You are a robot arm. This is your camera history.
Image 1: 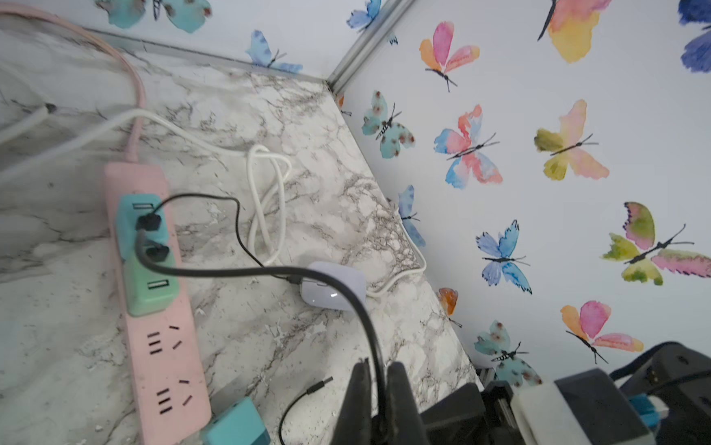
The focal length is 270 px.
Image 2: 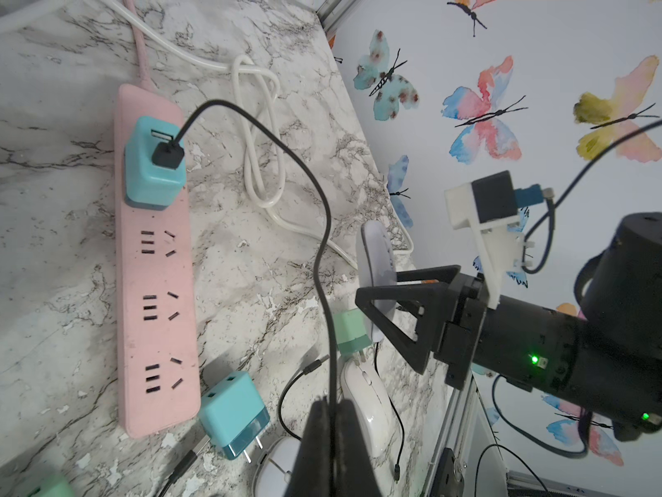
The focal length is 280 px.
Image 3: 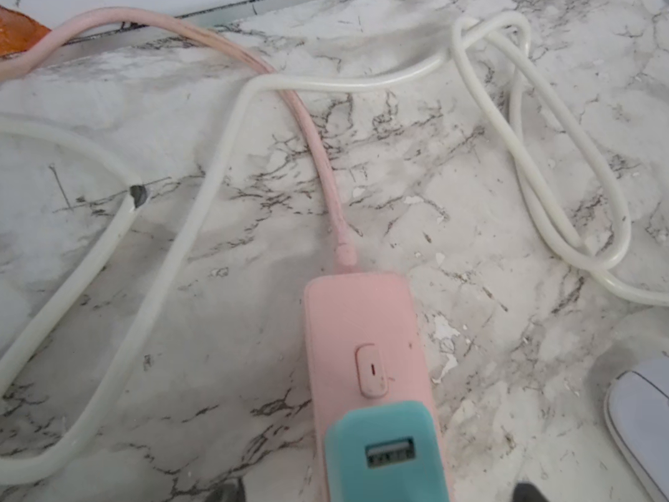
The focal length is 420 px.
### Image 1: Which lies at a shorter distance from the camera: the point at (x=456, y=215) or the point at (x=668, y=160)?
the point at (x=668, y=160)

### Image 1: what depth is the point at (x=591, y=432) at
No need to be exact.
0.11m

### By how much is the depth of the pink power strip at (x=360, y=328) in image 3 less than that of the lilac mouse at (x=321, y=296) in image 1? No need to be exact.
0.20m

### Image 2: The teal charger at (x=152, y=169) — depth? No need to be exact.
0.16m

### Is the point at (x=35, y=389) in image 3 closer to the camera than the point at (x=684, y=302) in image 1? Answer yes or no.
yes

